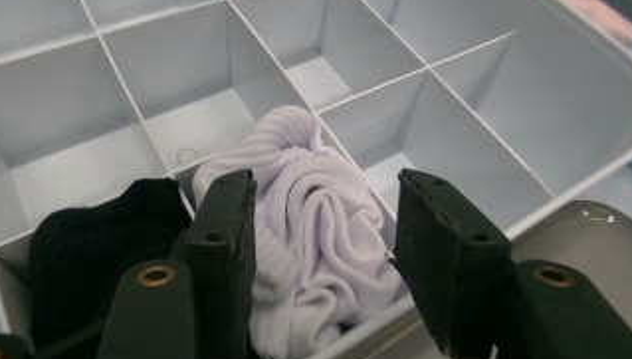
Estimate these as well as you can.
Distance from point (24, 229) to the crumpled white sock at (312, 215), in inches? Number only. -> 5
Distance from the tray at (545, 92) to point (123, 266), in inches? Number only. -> 8
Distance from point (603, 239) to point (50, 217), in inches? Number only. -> 10
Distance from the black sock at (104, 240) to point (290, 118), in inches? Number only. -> 3
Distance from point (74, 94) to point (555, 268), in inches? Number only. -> 8
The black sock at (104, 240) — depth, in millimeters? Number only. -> 127
